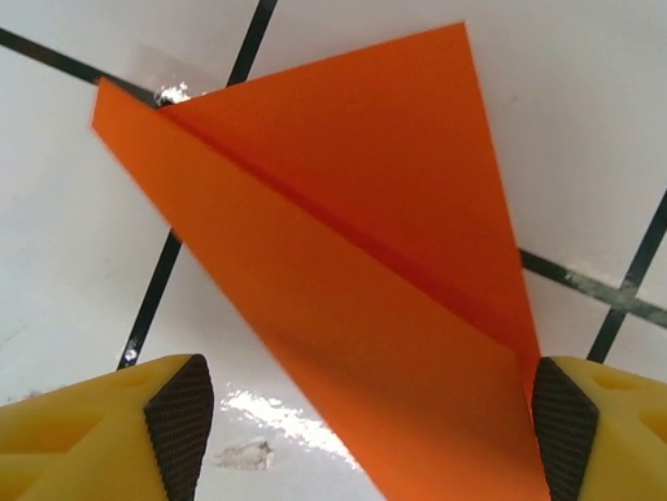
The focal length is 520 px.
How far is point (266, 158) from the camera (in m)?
0.115
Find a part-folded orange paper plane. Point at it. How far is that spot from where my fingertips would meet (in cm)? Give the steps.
Where the fingertips would meet: at (372, 379), depth ≈ 9.4 cm
Part-folded orange paper plane: at (331, 186), depth ≈ 11.5 cm
Ahead = object depth - fingertip depth = 11.5 - 9.4 = 2.1 cm
Right of the fingertips ≈ -0.9 cm
Down from the fingertips ≈ -3.6 cm
Total distance = √(ahead² + right² + down²) = √(2.1² + (-0.9)² + (-3.6)²) = 4.3 cm
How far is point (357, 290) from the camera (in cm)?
11.5
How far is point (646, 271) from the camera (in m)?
0.113
